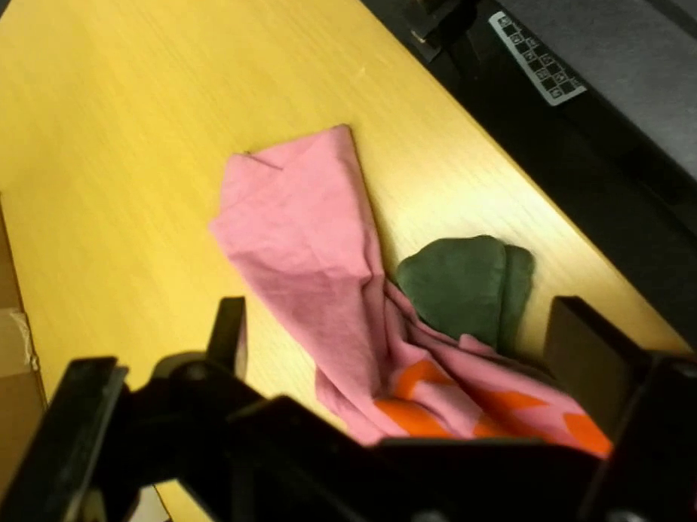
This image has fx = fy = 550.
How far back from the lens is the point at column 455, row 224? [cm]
37.9 centimeters.
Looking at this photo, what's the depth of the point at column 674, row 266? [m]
1.072 meters.
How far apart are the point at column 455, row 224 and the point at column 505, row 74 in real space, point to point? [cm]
89.2 centimeters.
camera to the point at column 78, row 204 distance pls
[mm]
521 millimeters.
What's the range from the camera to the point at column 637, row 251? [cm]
109.4 centimeters.
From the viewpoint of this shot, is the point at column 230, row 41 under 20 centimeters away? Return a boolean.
False
